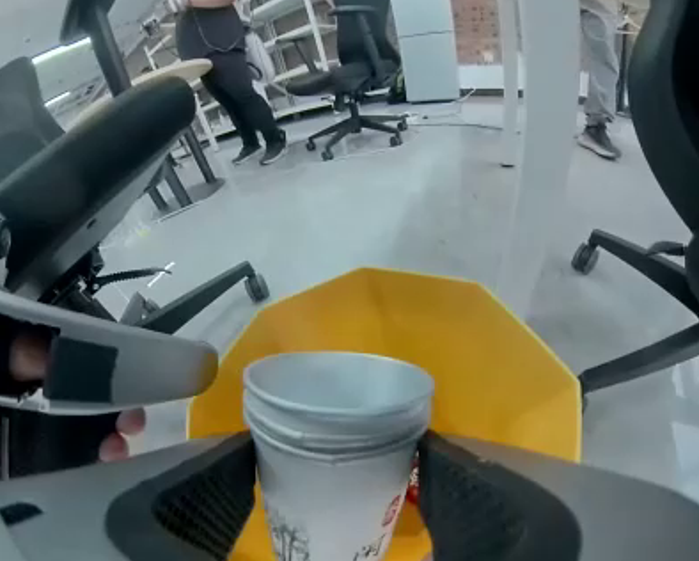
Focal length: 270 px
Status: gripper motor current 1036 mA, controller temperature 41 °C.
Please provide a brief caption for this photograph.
Gripper holding a cup above a yellow container

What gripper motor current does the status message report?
The reported gripper motor current is 1036 mA.

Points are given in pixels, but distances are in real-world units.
Measure the straight-line distance from the spot at pixel 121,203 to the spot at pixel 293,54. No need to be exact.
I get 3.86 m.

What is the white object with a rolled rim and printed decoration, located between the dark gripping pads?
It appears to be a disposable paper cup.

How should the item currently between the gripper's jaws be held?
It should be held with light, even pressure so that its thin sides are not crushed.

